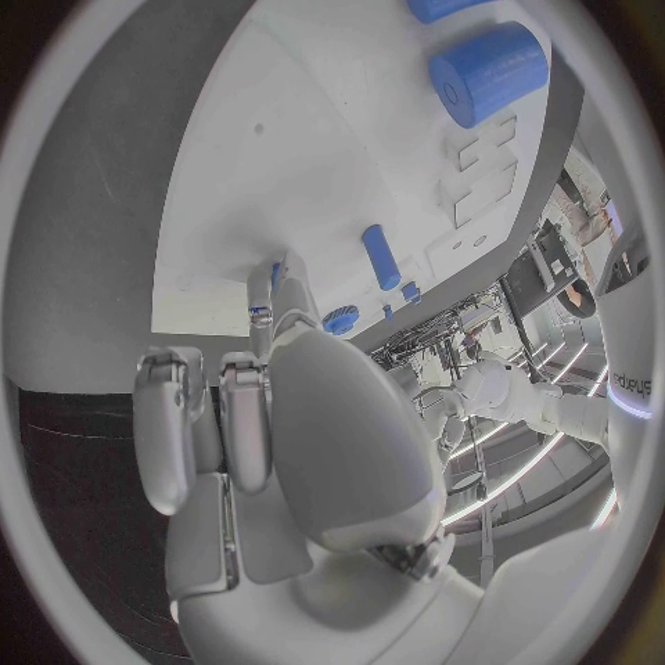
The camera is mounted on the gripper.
Roughly how much farther back than the point at column 309, row 153 is the point at column 306, row 254? Answer: 6.5 cm
what depth is the point at column 455, row 288 at Answer: 40.7 cm
The point at column 258, row 150 and the point at column 230, row 299: which is further from the camera? Answer: the point at column 230, row 299
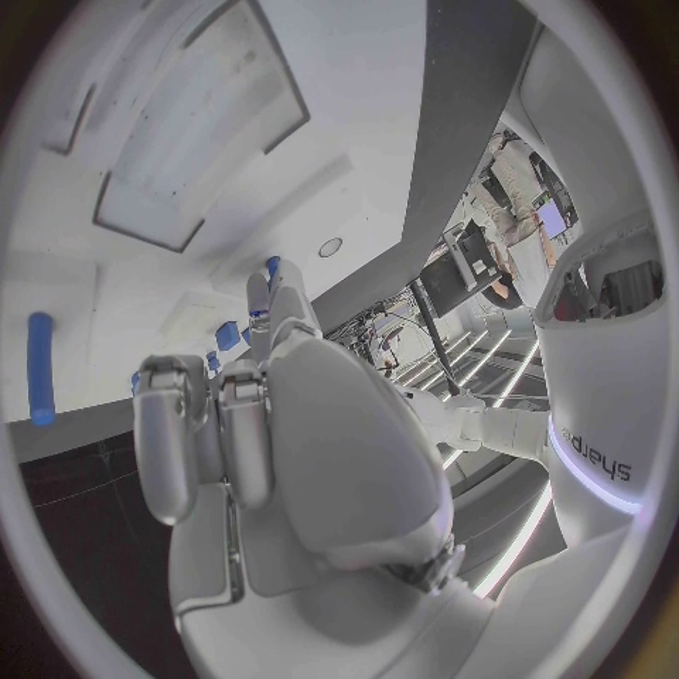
Roughly how much farther back than the point at column 388, row 188 is the point at column 205, row 324? Answer: 2.4 cm
what depth is the point at column 186, row 260 at Answer: 8.5 cm
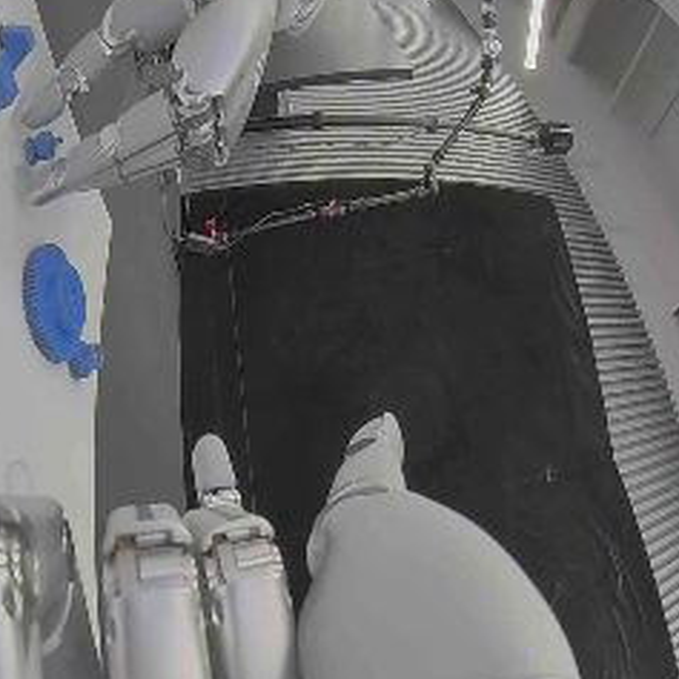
Roughly how much farther back than the point at column 474, row 399 is the point at column 571, row 336? Answer: 20.3 cm
what depth is the point at column 651, row 519 at Answer: 112.7 cm
